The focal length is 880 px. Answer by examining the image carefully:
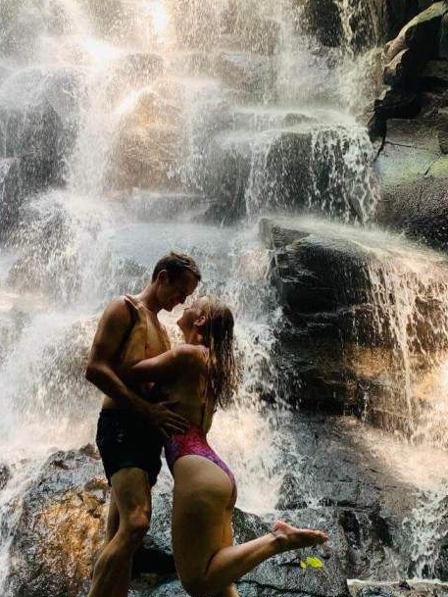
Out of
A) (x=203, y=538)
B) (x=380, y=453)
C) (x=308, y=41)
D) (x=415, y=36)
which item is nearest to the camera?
(x=203, y=538)

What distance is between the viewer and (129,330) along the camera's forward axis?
13.6ft

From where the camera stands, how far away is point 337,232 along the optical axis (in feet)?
41.9

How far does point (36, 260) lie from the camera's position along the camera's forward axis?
43.8ft

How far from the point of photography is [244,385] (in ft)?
35.9

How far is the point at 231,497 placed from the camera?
13.0 feet

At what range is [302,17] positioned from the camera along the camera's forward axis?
18005mm

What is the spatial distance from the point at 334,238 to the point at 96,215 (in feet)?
13.9

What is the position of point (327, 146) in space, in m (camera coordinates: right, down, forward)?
(1.68, -2.47, 14.41)

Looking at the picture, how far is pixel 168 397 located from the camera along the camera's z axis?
13.4 ft

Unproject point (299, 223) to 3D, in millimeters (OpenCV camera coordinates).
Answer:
(1134, -1137, 13340)

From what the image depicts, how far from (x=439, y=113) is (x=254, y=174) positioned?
309cm

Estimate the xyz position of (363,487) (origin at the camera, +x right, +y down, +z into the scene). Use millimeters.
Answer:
(1461, 1991, 9327)

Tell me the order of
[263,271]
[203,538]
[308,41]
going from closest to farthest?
[203,538] < [263,271] < [308,41]

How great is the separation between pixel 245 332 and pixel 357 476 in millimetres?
2656

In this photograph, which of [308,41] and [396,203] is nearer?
[396,203]

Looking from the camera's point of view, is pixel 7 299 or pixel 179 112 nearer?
pixel 7 299

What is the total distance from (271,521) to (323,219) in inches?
264

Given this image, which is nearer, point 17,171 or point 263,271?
point 263,271

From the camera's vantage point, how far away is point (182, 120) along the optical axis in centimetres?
1581

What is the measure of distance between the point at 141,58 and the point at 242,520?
11852mm

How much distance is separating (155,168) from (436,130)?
4.70 m

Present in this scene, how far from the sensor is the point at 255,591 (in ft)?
23.0
